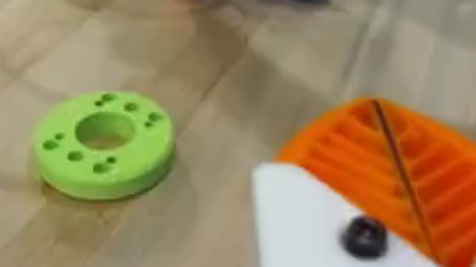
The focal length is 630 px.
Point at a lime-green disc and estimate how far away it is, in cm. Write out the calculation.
Pixel: (102, 140)
Edges: (33, 145), (173, 145)
Apparent size = 173 − 33 = 140 px
Actual size ≈ 8.5 cm
Depth = focal length × actual size ÷ apparent size = 630 × 8.5 ÷ 140 = 38.2 cm
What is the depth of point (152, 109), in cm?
42.0
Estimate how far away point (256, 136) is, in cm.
43.4
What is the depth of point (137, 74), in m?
0.48
